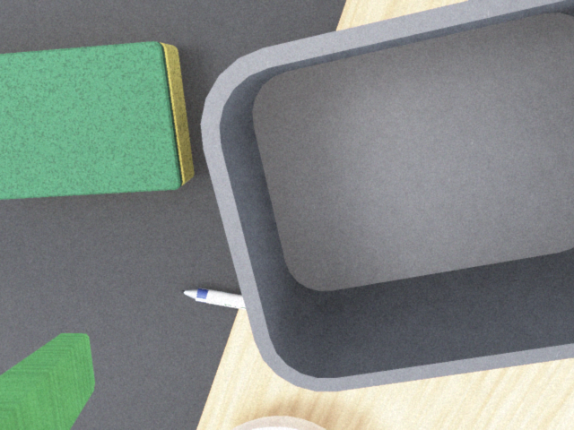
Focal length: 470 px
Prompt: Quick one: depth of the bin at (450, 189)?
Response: approx. 10.2 inches

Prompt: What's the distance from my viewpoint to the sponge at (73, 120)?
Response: approx. 9.3 inches

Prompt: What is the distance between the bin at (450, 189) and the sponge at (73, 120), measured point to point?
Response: approx. 8.0 inches

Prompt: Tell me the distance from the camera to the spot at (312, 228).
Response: approx. 10.7 inches

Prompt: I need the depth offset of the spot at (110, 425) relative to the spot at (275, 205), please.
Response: approx. 2.3 inches

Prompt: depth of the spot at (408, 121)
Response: approx. 9.9 inches

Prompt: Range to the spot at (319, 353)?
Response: approx. 8.6 inches

